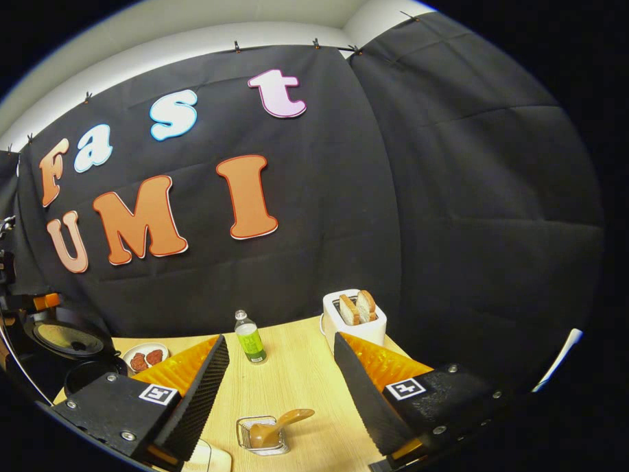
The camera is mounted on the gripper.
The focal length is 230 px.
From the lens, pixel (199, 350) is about 10.1 centimetres away.
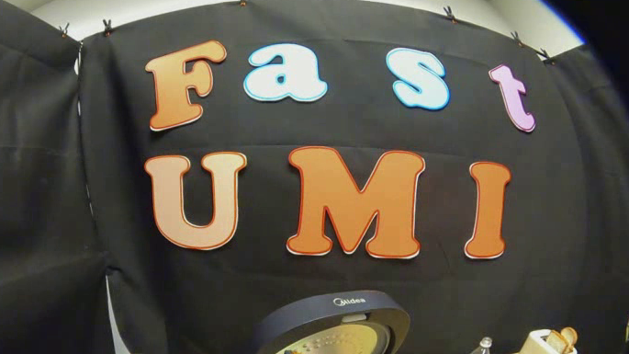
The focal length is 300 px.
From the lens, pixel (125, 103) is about 82.3 centimetres away.
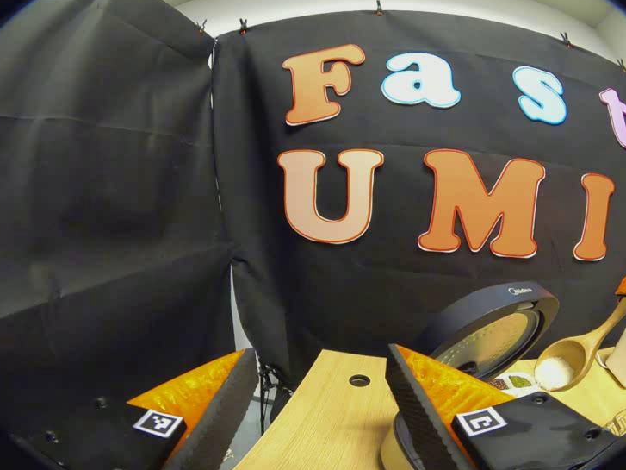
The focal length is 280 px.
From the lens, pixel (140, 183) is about 59.6 centimetres away.
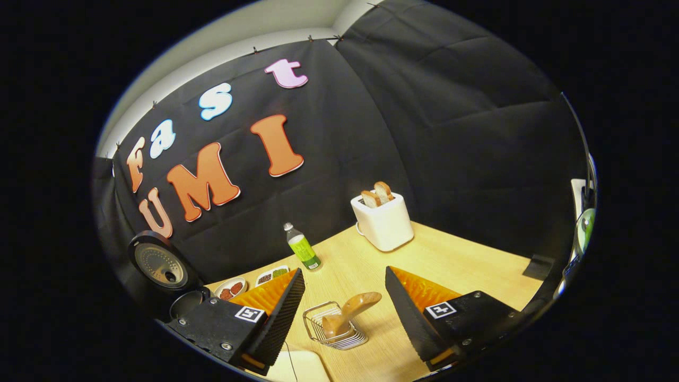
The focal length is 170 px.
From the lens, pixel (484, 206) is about 53.6 centimetres away.
